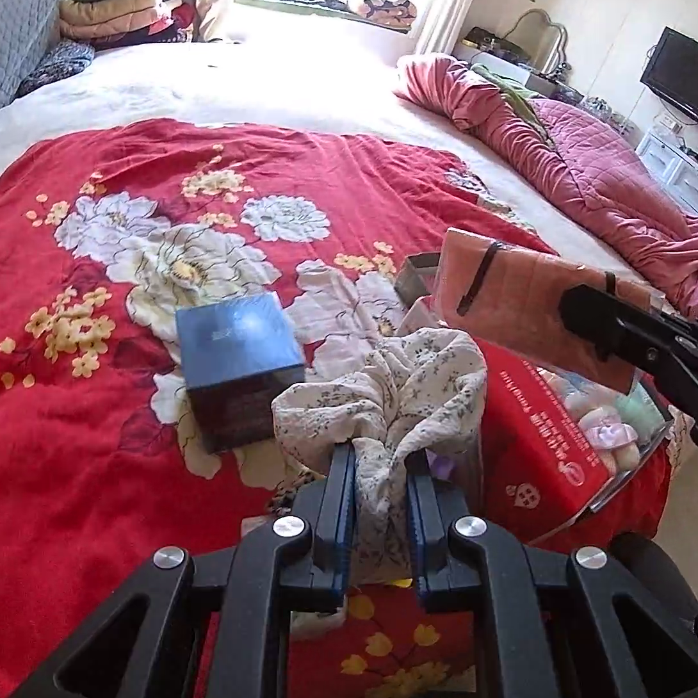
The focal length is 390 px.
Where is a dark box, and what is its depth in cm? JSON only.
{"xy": [241, 350], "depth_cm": 23.0}
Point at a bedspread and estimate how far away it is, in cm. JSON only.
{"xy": [590, 174], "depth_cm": 79.7}
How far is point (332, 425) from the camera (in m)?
0.117
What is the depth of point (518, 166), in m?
0.887
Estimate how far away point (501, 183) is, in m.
0.787
